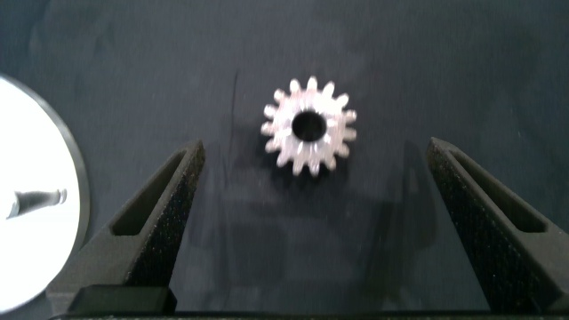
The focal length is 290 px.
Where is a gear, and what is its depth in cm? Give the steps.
Pixel: (308, 126)
Edges: (270, 119), (355, 135)
Size in the image = √((355 − 270)² + (135 − 119)²) = 86 px
Real size ≈ 3.9 cm
Distance from the camera = focal length × real size / size in the image = 290 × 3.9 / 86 = 13.2 cm
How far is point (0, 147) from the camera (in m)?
0.15
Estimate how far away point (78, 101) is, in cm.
15.4
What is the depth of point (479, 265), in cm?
9.0
